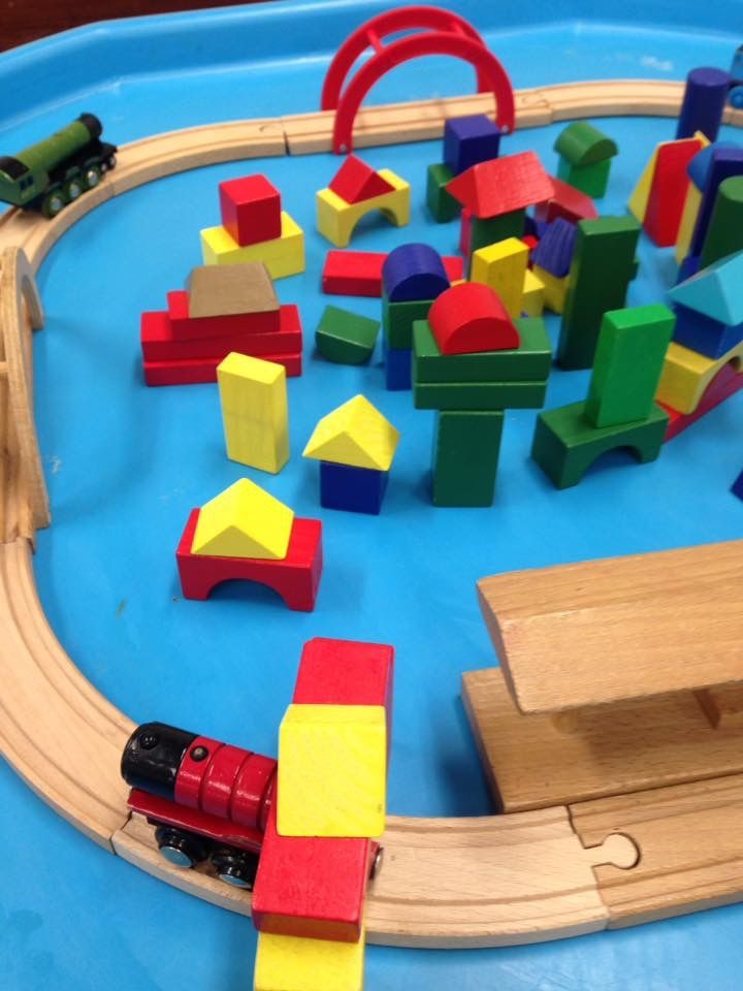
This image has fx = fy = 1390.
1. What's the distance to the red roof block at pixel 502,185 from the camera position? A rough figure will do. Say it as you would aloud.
Six hundred ninety-six millimetres
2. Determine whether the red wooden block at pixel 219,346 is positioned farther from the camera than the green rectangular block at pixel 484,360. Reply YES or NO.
YES
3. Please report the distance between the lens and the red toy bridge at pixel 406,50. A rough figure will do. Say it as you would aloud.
Eight hundred twenty-seven millimetres
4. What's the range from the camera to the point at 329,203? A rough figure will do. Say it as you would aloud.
Seven hundred eighty-six millimetres
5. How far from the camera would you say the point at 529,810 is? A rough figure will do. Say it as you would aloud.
Five hundred twenty-four millimetres
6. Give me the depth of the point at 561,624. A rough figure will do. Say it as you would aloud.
Four hundred eighty-seven millimetres
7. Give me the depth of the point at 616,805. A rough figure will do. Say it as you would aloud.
Five hundred twenty-five millimetres
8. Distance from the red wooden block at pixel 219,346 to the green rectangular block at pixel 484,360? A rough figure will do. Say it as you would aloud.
One hundred fifty-nine millimetres
